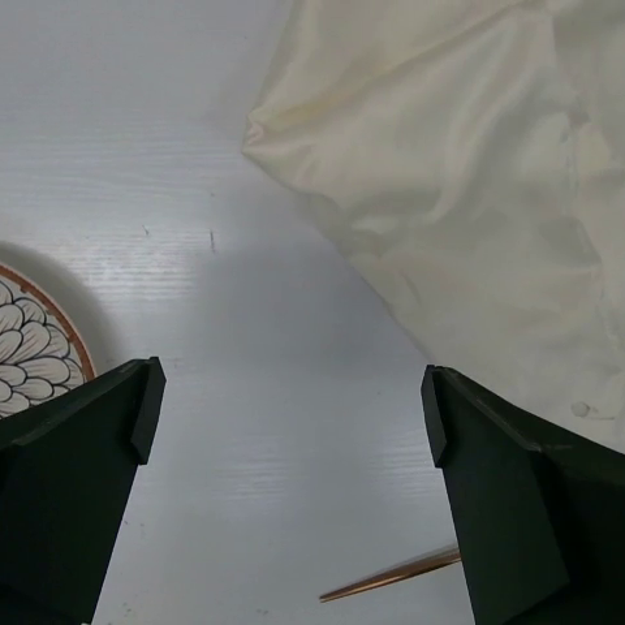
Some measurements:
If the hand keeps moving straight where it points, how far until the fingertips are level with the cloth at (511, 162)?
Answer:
24.3 centimeters
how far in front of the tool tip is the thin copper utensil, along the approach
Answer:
3.2 centimeters
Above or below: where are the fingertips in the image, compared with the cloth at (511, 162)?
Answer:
below
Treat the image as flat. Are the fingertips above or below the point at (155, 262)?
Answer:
below
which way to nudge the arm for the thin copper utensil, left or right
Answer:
right
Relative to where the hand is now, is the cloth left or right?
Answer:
right
